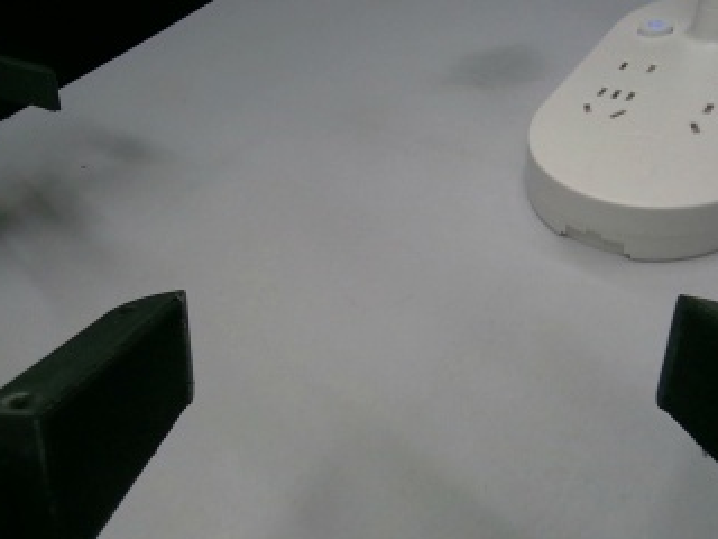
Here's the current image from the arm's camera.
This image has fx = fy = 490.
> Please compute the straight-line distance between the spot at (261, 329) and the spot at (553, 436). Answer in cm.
The 3D distance between the spot at (261, 329) and the spot at (553, 436) comes to 12.9 cm.
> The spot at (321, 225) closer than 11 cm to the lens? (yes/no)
No
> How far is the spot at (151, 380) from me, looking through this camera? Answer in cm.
The spot at (151, 380) is at a depth of 7.8 cm.
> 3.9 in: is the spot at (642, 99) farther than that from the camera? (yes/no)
Yes
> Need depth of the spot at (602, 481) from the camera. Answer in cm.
The distance from the camera to the spot at (602, 481) is 14.5 cm.
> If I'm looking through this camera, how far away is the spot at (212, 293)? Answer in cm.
The spot at (212, 293) is at a depth of 24.7 cm.
